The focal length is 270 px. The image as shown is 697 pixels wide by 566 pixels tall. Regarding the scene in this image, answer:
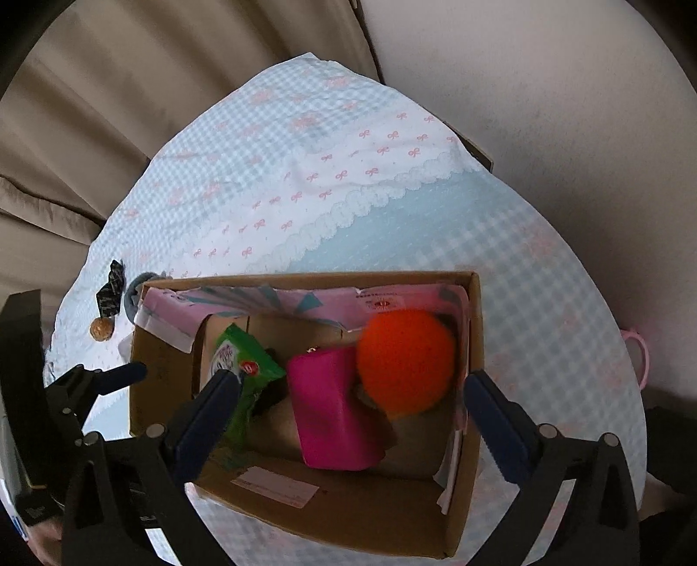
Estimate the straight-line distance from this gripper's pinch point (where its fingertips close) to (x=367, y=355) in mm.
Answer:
58

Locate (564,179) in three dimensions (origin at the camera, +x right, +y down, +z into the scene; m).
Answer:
(0.326, -0.177, 0.279)

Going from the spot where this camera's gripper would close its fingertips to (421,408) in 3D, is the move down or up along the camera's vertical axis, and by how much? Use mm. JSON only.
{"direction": "down", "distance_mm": 42}

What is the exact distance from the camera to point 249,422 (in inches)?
9.79

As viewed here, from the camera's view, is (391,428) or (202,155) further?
(202,155)

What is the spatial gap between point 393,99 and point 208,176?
338mm

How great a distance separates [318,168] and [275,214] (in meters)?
0.081

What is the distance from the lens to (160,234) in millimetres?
409

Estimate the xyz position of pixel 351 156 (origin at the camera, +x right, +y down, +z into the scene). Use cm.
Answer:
(0.4, -17.8, 31.0)

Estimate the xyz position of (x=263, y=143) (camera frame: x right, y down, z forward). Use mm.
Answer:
(-141, -255, 380)

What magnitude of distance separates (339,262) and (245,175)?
241mm

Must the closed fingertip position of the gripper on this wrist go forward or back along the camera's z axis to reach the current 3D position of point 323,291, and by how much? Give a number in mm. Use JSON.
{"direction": "forward", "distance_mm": 38}

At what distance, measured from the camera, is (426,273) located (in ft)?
0.457

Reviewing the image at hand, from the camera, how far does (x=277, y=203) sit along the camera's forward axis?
0.326m

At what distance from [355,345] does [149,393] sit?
0.774ft

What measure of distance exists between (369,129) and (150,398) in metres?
0.431

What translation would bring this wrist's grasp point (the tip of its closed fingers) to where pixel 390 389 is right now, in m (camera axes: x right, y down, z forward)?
(0.028, 0.027, 0.045)

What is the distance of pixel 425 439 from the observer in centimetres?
19.2

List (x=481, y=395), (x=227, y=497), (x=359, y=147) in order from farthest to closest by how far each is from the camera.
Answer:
(x=359, y=147), (x=227, y=497), (x=481, y=395)

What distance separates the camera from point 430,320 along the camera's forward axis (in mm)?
176

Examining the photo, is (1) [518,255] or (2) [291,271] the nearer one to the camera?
(1) [518,255]

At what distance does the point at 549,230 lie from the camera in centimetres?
22.4

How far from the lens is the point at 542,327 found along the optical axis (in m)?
0.197

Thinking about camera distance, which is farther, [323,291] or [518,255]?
[518,255]

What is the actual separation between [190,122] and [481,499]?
3.086 ft

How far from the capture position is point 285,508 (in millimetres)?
138

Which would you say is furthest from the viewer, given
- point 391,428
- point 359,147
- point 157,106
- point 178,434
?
point 157,106
